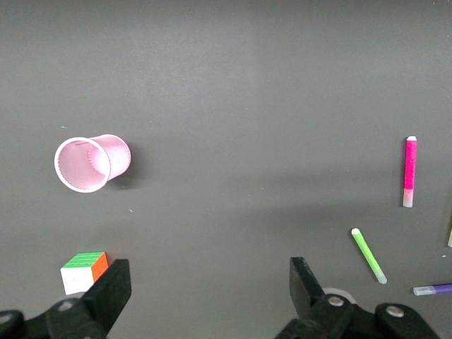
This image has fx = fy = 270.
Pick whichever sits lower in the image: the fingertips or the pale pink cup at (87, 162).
The fingertips.
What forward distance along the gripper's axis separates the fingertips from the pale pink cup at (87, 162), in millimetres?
342 millimetres.
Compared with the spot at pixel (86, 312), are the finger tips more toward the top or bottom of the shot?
Top.
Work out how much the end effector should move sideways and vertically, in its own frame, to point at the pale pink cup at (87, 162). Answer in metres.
Left: 0.250 metres, then up: 0.050 metres.
